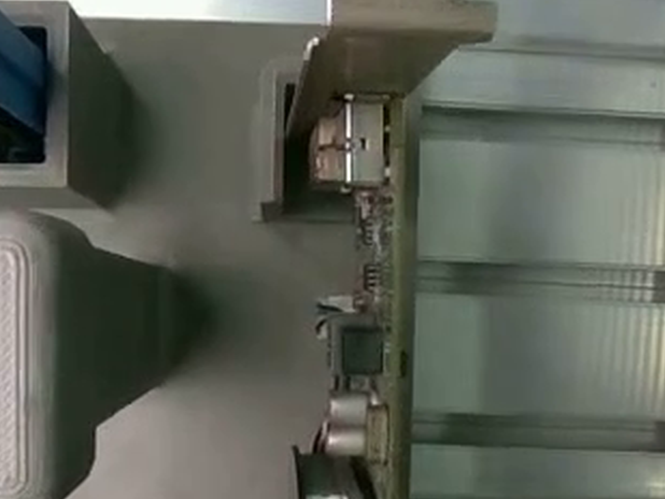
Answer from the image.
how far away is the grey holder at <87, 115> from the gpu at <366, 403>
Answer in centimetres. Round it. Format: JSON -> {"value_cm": 9}
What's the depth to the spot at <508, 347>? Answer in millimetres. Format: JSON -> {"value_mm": 224}
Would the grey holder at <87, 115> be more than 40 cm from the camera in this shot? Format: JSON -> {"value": false}
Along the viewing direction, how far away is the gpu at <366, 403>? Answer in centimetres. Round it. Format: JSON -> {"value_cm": 14}
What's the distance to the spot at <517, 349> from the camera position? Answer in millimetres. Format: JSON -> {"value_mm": 224}
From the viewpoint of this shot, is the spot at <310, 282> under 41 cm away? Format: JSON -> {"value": true}
